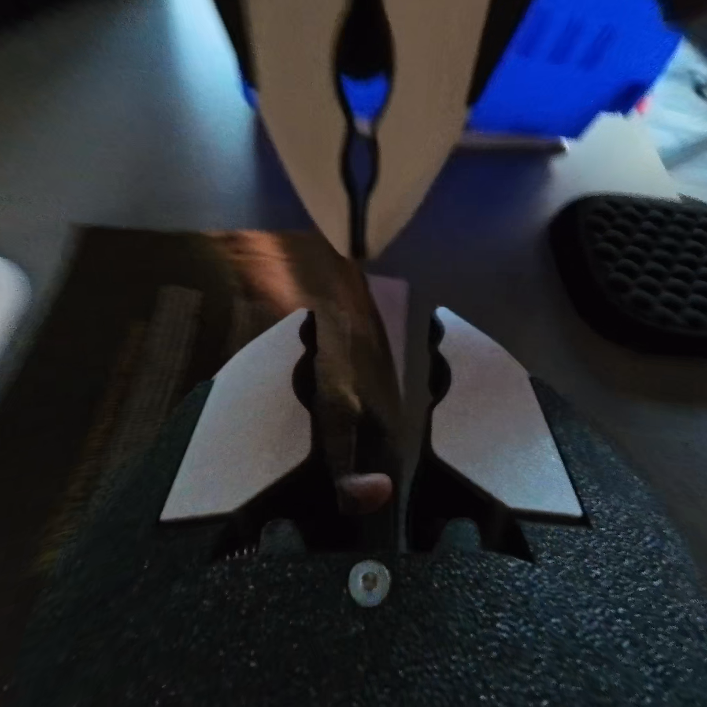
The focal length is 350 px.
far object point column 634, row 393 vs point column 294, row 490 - point column 634, row 393
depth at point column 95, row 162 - 8.4 inches
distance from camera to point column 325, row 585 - 2.0 inches
